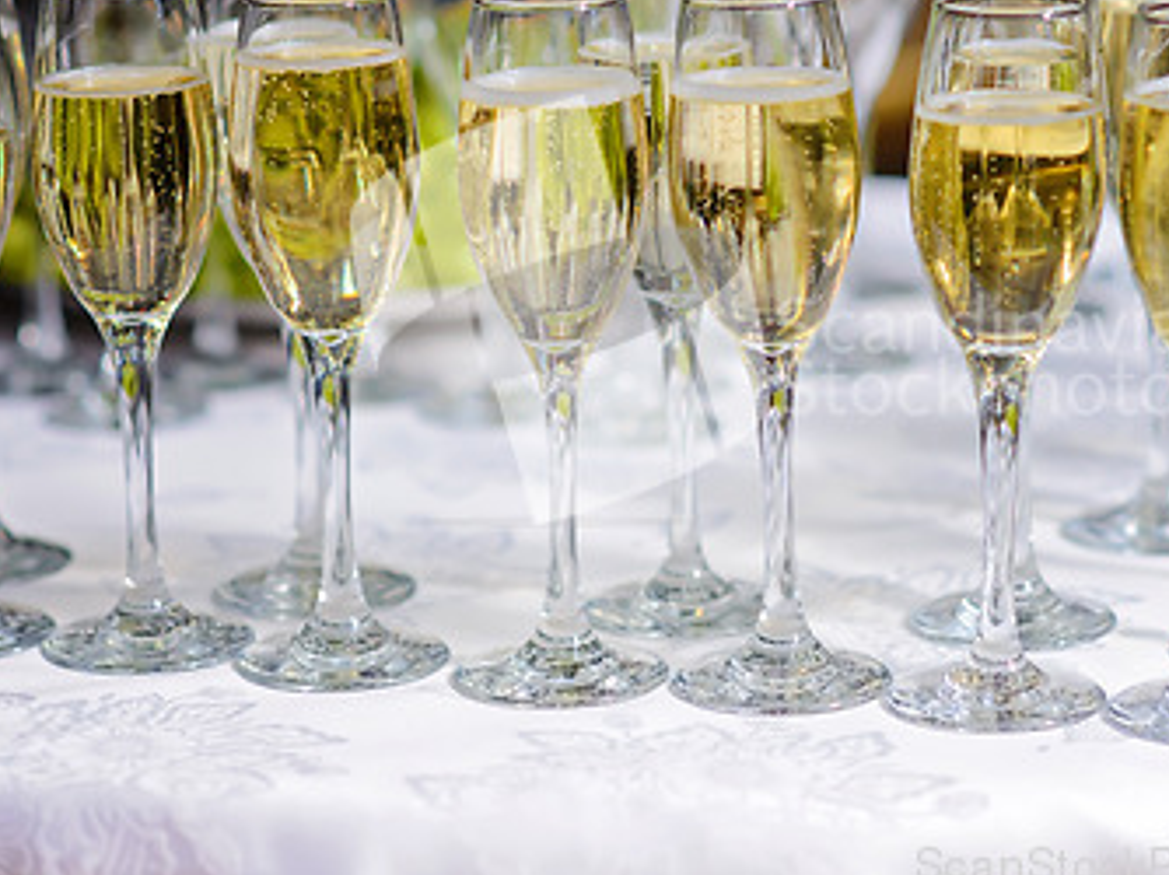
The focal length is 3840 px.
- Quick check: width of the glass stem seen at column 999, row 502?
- ~1.0 cm.
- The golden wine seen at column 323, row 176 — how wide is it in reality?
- ~5.6 cm.
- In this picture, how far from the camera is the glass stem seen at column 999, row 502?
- ~113.4 cm.
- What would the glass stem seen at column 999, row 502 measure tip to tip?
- ~9.2 cm.
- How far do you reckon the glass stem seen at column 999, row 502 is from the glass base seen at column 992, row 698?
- ~5.8 cm.
